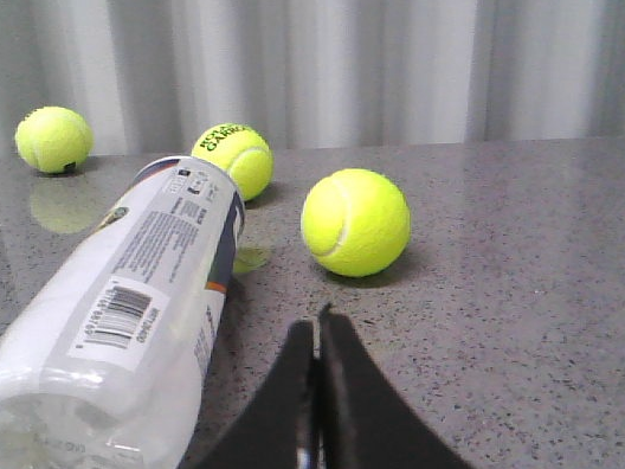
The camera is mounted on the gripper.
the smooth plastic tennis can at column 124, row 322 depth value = 202mm
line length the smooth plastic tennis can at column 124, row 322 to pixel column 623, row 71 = 652mm
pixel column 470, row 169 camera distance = 562mm
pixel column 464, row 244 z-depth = 406mm
